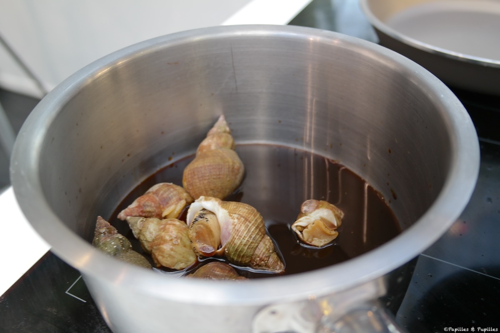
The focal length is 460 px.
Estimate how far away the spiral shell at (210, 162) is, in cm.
33.4
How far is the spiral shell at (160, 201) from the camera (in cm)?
30.8
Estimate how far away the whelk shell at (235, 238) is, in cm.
28.5
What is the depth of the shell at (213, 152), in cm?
33.4
